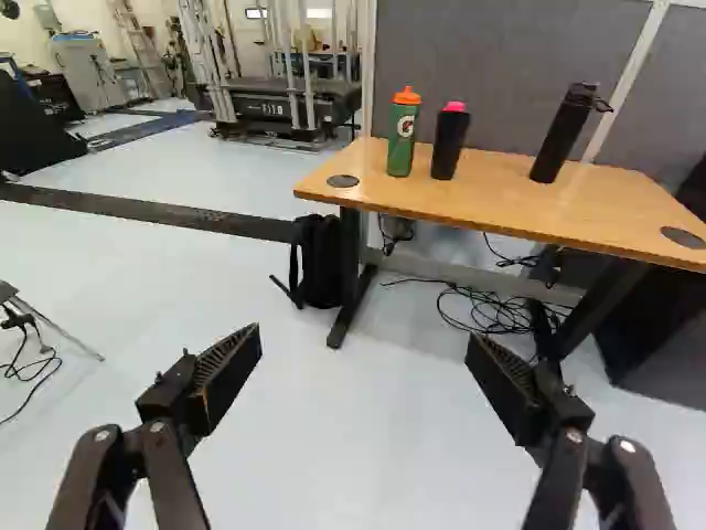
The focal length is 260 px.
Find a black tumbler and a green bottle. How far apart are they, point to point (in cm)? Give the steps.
Black tumbler: at (448, 146), depth ≈ 71.2 cm
Green bottle: at (402, 138), depth ≈ 71.3 cm
Gap across the image ≈ 12.8 cm
Depth gap = 71.3 - 71.2 = 0.1 cm
Straight-line distance = √(gap across the image² + depth gap²) = √(12.8² + 0.1²) = 12.8 cm
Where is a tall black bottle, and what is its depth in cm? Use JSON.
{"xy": [560, 135], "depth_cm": 70.5}
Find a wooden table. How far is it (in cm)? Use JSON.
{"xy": [519, 215], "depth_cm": 62.4}
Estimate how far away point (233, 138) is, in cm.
345.3
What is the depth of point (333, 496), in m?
0.767
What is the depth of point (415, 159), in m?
0.919
